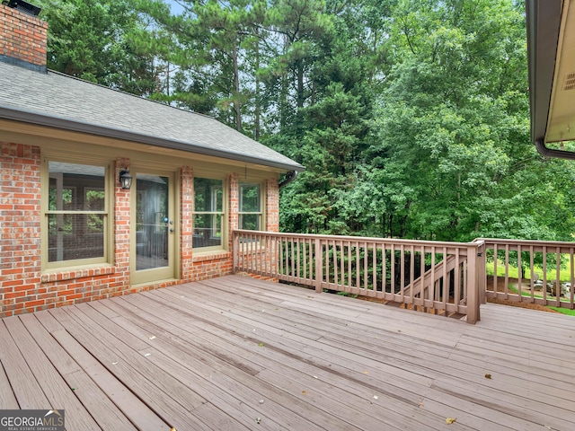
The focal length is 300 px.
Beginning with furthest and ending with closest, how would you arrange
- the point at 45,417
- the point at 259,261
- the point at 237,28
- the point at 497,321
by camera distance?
the point at 237,28 > the point at 259,261 > the point at 497,321 > the point at 45,417

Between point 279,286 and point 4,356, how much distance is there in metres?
3.29

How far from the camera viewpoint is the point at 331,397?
6.45 ft

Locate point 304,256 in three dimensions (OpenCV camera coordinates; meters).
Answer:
(0.26, 0.65, 4.79)

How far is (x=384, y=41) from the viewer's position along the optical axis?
12.3m

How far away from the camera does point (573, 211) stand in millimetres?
7859

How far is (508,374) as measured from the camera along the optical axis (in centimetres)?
224

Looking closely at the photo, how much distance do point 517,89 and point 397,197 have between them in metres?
4.52

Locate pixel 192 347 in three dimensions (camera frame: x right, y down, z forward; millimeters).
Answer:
(-837, 1170, 2674)

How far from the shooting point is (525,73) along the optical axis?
8211 mm

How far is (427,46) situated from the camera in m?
8.43

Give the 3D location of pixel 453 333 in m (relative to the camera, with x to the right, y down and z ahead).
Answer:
(1.64, 1.17, 3.00)

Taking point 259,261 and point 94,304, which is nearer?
point 94,304

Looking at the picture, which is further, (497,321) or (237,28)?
(237,28)

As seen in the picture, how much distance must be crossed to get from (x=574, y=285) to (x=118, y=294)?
595 cm

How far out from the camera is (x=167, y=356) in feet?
8.23

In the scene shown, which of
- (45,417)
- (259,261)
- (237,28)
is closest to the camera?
(45,417)

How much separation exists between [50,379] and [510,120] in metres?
9.70

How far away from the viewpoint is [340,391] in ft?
6.66

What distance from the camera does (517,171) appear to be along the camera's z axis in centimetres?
817

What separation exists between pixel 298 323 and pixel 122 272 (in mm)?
2751

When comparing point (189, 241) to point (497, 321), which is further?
point (189, 241)

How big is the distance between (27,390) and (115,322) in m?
1.27
